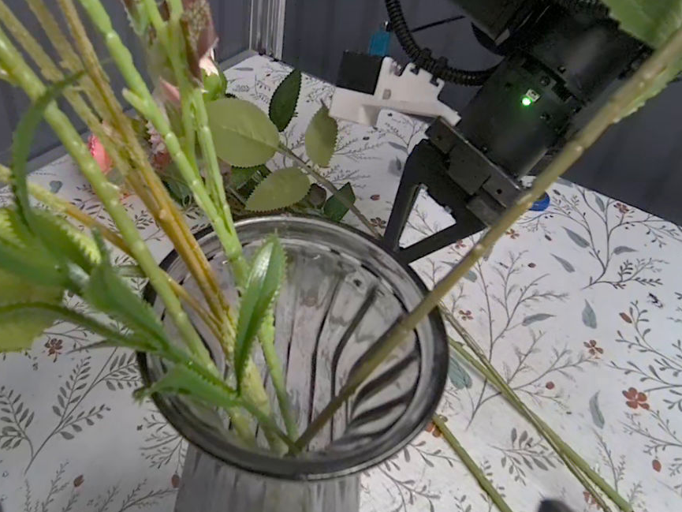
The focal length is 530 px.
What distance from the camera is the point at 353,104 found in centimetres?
37.6

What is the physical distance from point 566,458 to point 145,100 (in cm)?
37.6

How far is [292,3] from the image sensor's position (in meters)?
0.791

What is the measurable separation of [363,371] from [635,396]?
35.3cm

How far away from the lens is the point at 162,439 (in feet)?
1.161

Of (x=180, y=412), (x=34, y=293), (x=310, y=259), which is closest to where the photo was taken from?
(x=34, y=293)

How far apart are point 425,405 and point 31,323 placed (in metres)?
0.108

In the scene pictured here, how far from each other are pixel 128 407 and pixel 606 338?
1.281 feet

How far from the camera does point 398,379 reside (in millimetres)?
178

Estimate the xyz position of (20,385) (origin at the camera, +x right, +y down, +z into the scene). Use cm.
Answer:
(-23.3, 8.8, 35.9)

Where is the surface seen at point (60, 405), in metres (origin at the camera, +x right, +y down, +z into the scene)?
(-0.200, 0.099, 0.355)

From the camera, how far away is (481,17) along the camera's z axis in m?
0.307

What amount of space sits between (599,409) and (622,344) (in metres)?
0.075

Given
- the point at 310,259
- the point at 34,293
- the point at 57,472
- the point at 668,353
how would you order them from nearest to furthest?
1. the point at 34,293
2. the point at 310,259
3. the point at 57,472
4. the point at 668,353

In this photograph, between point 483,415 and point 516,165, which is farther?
point 483,415

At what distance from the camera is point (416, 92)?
0.362 m

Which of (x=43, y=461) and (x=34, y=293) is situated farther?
(x=43, y=461)

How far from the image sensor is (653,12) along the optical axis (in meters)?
0.159

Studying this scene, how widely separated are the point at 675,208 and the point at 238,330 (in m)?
0.673

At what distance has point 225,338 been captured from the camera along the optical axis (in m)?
0.173

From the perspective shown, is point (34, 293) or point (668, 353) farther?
point (668, 353)

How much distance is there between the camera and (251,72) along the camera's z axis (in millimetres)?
743

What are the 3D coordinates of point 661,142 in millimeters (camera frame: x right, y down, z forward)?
(353, -122, 651)
